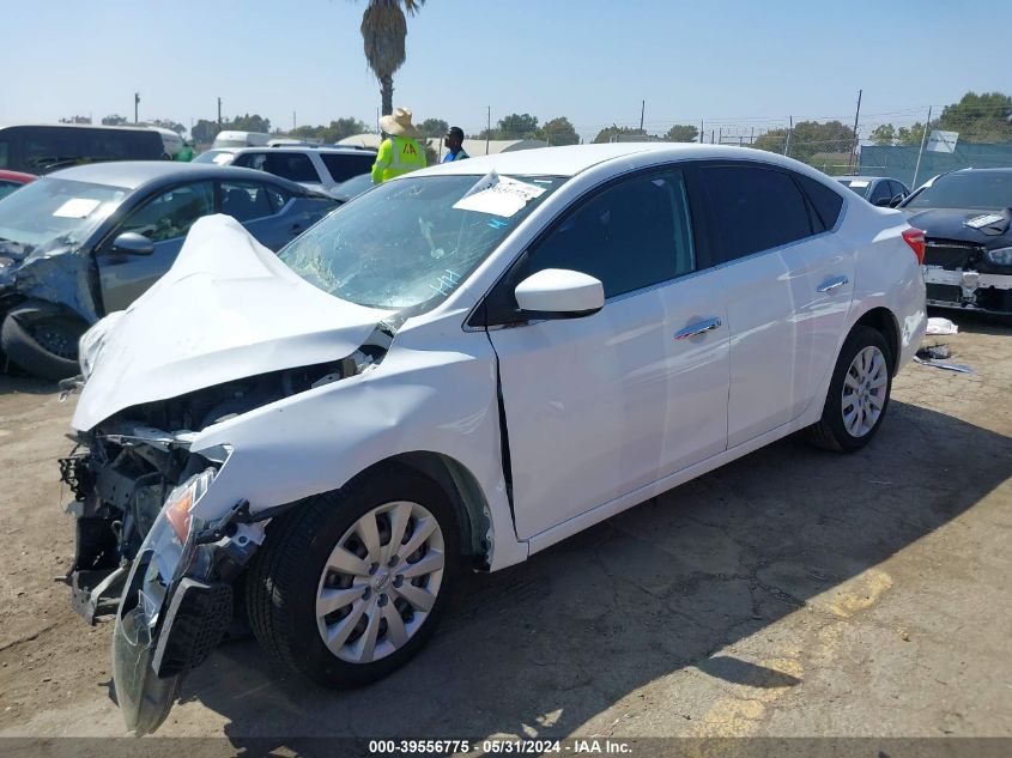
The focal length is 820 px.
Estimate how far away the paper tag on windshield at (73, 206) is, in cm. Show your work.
Edge pixels: (53, 215), (100, 202)
True size ≈ 39.8 cm
Size in the image = √((100 - 53)² + (215 - 202)²) = 49 px
Depth = focal length × true size / size in the image = 820 × 39.8 / 49 = 666.0 cm
